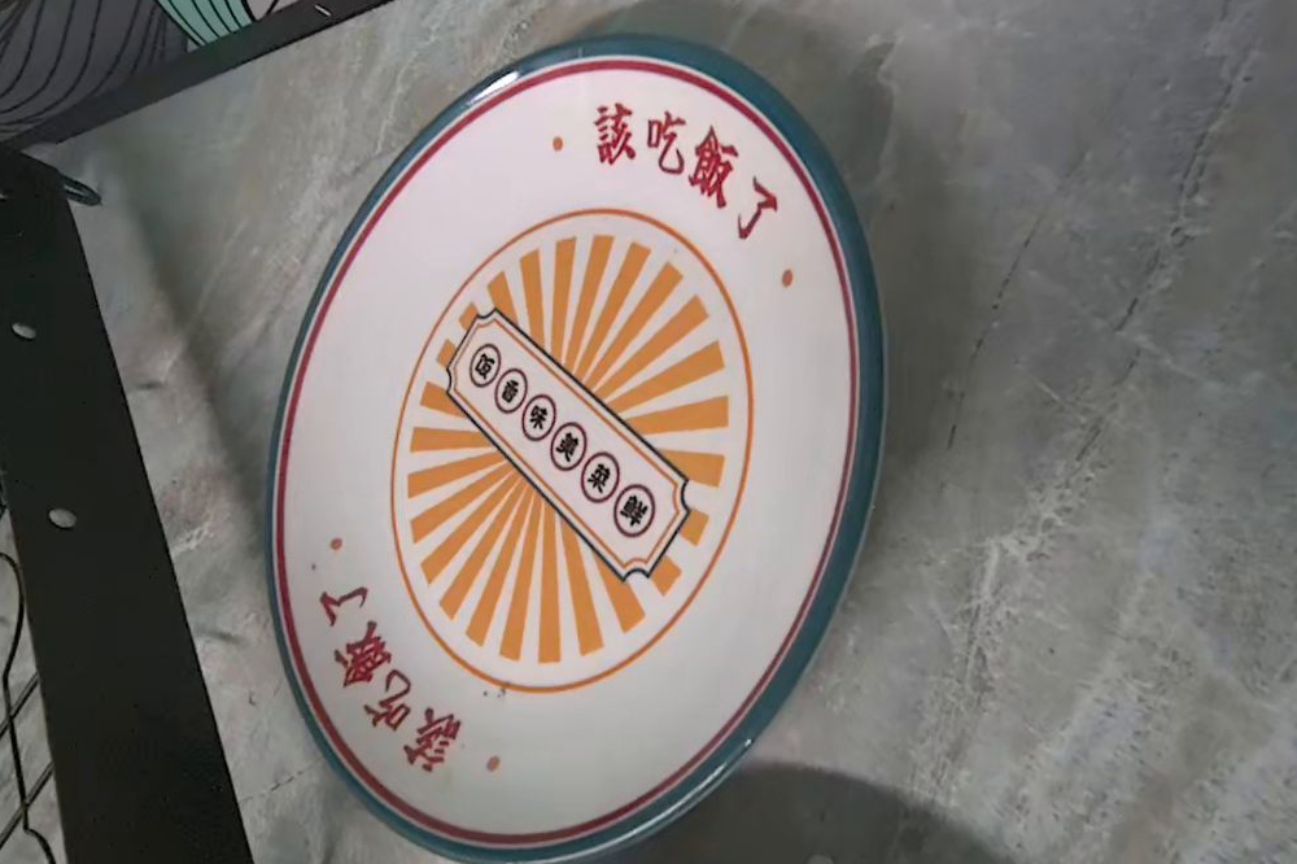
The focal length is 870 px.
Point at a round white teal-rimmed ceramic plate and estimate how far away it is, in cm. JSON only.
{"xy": [583, 409], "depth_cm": 25.0}
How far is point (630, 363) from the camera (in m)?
0.243
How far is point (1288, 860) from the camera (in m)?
0.147
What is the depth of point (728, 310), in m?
0.226
